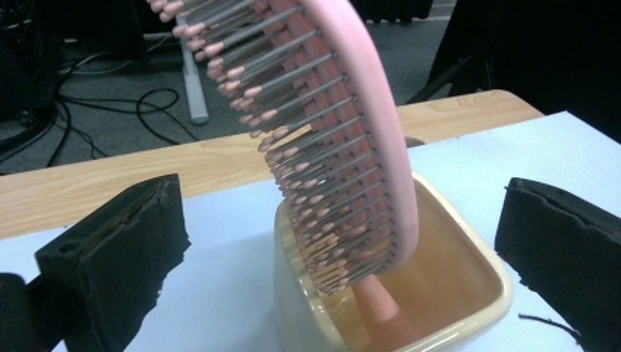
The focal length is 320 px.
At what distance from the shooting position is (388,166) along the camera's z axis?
0.076m

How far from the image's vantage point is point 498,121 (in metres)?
0.440

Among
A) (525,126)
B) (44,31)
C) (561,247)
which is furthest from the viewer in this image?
(44,31)

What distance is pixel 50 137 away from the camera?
3.854 feet

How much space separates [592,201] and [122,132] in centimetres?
136.8

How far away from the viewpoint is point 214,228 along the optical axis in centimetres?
26.2

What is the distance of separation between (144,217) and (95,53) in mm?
1926

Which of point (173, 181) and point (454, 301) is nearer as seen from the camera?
point (173, 181)

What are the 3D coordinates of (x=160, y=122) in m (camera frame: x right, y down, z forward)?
(-0.601, -0.215, 1.278)

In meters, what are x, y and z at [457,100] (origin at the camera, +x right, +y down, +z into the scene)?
(0.223, -0.113, 0.473)

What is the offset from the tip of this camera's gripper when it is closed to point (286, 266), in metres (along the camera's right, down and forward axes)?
(-0.020, 0.031, 0.020)

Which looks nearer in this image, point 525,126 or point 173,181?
point 173,181

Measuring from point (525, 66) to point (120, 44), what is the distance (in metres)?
1.609

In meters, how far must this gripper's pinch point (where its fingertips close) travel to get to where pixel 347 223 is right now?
0.027

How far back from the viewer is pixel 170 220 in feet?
0.270

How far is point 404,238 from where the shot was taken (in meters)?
0.090

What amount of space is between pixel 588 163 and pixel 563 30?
2.962ft

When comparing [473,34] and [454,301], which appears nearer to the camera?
[454,301]

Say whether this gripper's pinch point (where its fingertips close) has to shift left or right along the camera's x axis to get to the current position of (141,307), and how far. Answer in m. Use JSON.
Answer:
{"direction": "left", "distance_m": 0.047}

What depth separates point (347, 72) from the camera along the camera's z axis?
0.069 meters

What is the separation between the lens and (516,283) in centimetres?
25.1

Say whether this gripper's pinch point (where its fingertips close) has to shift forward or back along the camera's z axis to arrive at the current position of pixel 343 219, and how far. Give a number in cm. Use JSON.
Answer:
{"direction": "back", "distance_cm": 2.6}

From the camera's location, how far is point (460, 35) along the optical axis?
1.248 metres

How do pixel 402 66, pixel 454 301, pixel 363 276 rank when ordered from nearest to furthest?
pixel 363 276 → pixel 454 301 → pixel 402 66

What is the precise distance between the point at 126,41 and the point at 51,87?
14.13 inches

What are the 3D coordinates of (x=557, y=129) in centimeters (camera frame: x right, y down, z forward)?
(32.2, -6.0, 40.8)

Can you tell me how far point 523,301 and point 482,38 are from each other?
1.246m
